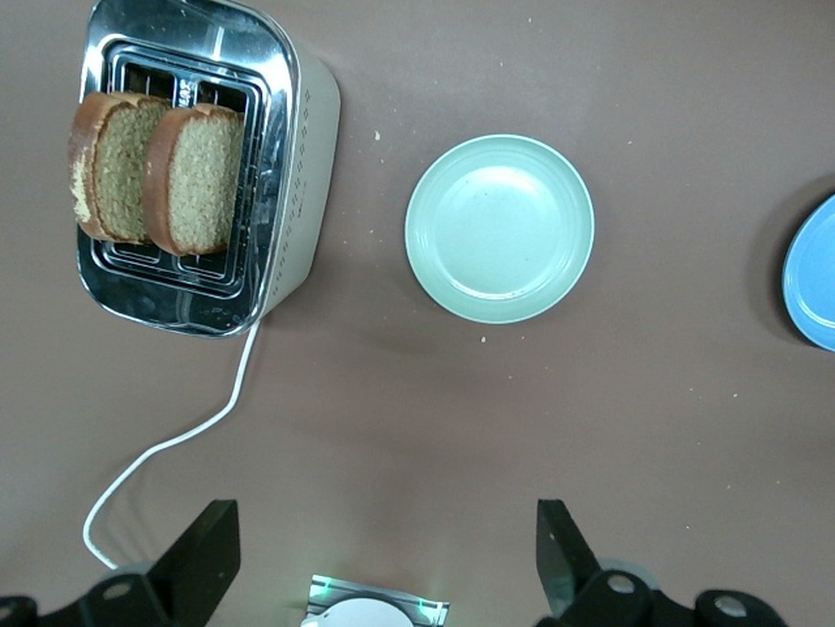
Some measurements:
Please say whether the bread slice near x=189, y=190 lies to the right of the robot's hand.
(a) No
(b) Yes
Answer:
(a) No
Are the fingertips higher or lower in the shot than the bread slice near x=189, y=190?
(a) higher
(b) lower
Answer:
(b) lower
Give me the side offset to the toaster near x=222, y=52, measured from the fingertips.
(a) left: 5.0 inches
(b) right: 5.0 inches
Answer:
(a) left: 5.0 inches
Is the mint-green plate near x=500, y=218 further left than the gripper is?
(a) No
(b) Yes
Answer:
(a) No
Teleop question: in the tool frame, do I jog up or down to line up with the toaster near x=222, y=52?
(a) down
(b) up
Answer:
(b) up
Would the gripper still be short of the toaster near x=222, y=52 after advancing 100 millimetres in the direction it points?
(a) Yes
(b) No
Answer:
(a) Yes
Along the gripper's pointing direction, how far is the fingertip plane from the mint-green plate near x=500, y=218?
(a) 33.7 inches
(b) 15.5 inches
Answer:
(b) 15.5 inches
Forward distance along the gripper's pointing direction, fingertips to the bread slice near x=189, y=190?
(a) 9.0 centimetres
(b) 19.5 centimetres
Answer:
(b) 19.5 centimetres
